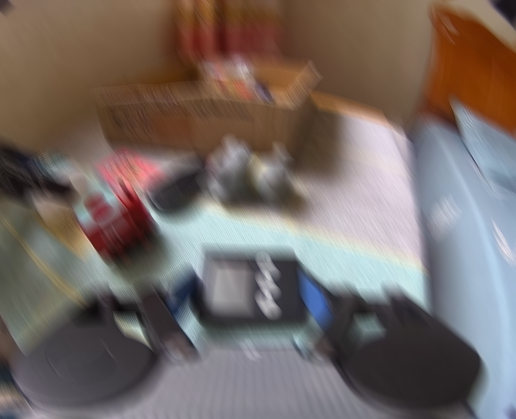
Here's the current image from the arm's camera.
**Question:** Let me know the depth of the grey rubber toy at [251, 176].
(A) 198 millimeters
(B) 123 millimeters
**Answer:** (A)

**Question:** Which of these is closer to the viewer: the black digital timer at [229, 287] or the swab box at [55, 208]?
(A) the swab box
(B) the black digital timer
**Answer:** (B)

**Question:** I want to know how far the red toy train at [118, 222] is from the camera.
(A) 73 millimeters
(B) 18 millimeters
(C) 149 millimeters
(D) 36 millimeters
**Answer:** (C)

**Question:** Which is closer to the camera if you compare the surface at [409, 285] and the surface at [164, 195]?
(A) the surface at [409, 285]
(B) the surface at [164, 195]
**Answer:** (A)

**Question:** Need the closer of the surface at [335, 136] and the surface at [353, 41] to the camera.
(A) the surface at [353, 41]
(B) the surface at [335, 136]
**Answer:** (B)

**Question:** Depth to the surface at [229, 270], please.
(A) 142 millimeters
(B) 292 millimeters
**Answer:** (A)

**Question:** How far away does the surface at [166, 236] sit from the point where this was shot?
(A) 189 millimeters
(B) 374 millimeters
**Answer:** (A)

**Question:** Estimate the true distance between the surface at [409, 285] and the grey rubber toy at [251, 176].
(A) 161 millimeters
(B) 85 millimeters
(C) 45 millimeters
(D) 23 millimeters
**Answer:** (A)

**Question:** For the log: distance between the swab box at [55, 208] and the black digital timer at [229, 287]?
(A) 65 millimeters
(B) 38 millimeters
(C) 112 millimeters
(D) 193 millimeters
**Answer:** (D)

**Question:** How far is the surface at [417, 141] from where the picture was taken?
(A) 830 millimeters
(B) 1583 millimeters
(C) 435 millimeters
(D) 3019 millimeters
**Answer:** (A)

